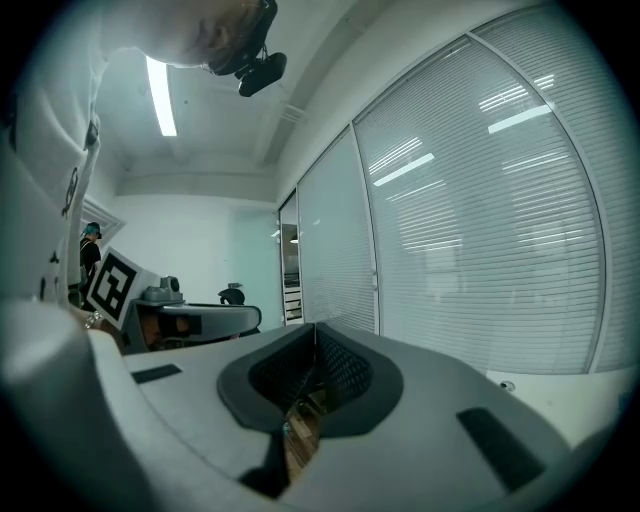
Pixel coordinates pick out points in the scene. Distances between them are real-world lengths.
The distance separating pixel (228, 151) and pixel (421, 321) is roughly 366 centimeters.
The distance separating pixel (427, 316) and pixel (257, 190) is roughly 306 centimeters.
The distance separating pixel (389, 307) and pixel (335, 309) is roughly 55 centimeters.
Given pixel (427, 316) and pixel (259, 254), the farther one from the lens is pixel (259, 254).
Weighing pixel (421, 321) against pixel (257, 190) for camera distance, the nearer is pixel (421, 321).
